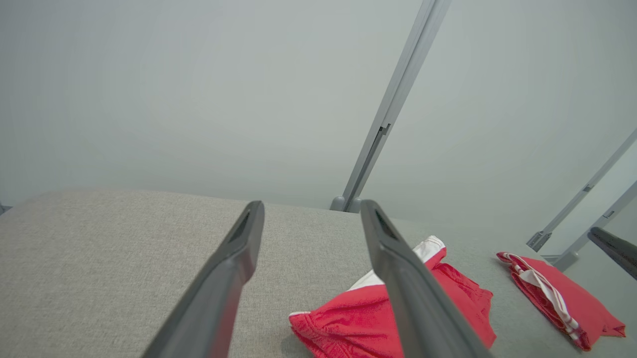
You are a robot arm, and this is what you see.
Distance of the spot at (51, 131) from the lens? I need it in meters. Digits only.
0.521
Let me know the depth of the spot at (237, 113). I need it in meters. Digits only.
0.596
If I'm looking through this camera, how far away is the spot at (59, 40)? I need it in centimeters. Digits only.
44.0
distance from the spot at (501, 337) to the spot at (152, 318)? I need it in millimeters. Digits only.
436
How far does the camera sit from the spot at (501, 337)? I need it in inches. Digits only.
12.9
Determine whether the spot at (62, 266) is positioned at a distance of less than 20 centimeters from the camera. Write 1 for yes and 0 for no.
0
